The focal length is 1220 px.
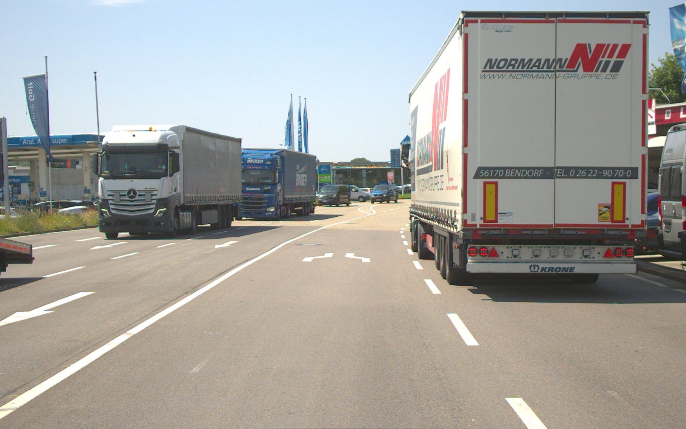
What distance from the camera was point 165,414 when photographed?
329 inches

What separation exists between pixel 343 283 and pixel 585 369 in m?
10.1

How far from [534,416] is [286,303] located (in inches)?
328

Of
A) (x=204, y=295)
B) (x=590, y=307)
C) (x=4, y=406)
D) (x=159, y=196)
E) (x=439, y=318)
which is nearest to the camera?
(x=4, y=406)

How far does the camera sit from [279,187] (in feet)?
222

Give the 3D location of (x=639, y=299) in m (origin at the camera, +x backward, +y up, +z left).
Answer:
(-16.84, -1.22, -4.11)

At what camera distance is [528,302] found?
1666cm

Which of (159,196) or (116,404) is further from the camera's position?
(159,196)

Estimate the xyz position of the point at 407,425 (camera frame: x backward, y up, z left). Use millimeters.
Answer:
(-8155, -1424, -443)

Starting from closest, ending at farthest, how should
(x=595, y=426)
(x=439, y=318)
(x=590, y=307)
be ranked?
(x=595, y=426) → (x=439, y=318) → (x=590, y=307)

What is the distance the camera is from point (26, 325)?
556 inches

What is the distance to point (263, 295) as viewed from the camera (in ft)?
58.6

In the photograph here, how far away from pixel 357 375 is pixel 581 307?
649 cm

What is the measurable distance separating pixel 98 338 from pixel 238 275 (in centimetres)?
939

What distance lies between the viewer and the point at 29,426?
7909 millimetres

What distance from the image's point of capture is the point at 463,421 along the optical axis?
8.28 m

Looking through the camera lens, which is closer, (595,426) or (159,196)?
(595,426)

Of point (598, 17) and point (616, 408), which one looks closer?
point (616, 408)

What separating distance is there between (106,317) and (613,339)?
236 inches

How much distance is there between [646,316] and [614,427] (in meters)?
6.86

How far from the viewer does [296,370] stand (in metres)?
10.5

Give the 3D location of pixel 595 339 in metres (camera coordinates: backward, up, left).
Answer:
(-12.65, -1.32, -2.63)

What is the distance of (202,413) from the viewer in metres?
8.45
